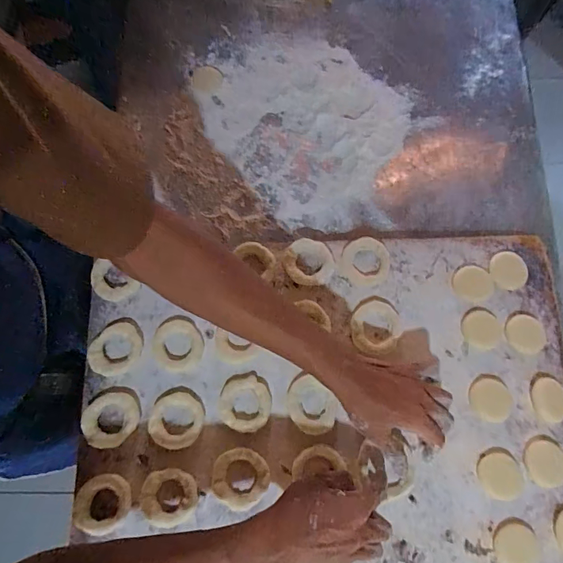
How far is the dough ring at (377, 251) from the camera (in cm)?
52.9
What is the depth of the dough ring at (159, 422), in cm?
47.7
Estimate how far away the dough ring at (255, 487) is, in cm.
45.7
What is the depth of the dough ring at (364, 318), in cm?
50.6
